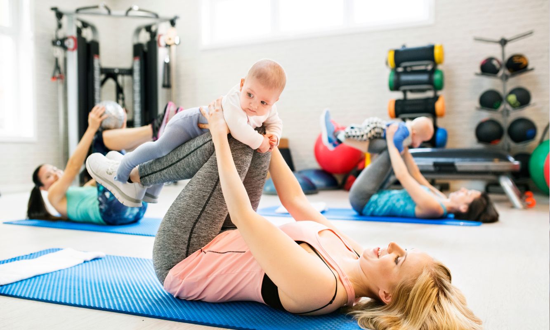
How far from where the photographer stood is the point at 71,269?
6.91 feet

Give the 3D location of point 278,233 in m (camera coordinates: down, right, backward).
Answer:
(0.20, 0.01, -1.32)

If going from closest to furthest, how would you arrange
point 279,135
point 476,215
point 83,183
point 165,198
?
1. point 279,135
2. point 476,215
3. point 165,198
4. point 83,183

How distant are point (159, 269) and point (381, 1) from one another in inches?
246

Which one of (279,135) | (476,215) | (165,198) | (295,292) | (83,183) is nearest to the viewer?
(295,292)

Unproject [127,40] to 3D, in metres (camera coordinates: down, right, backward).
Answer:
(-2.27, -2.68, -8.16)

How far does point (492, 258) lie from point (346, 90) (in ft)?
15.5

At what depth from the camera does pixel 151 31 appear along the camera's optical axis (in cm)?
724

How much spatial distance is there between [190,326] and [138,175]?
0.70 m

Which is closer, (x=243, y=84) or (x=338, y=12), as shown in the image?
(x=243, y=84)

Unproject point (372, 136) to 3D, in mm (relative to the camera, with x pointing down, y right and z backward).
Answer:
(-242, 837, -3836)

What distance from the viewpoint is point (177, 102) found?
317 inches

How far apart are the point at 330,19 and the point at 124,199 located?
5.94 meters

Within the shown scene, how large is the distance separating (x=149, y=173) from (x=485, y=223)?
3006 mm

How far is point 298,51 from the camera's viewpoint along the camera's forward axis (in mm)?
7266

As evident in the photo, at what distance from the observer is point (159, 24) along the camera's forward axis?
792 centimetres

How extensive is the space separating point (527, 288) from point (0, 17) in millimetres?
7174

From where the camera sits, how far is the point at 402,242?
116 inches

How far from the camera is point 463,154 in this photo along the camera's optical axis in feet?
16.4

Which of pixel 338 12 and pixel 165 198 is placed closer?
pixel 165 198

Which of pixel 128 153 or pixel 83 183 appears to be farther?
pixel 83 183

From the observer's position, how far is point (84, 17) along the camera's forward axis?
752 centimetres

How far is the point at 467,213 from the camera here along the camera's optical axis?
3.83 meters
